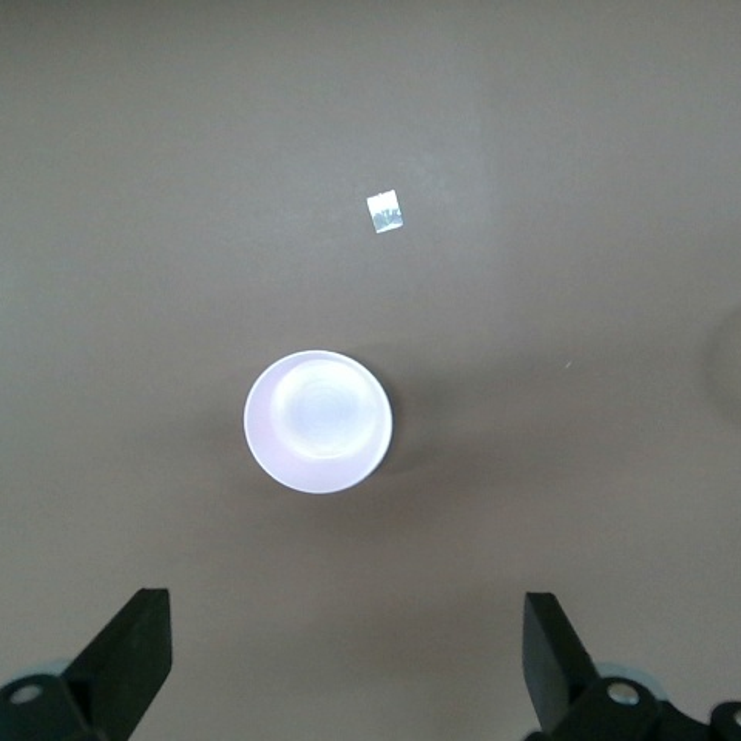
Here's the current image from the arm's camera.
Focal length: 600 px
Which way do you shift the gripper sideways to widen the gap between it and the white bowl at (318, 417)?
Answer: right
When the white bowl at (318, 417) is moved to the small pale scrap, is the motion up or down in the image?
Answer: up
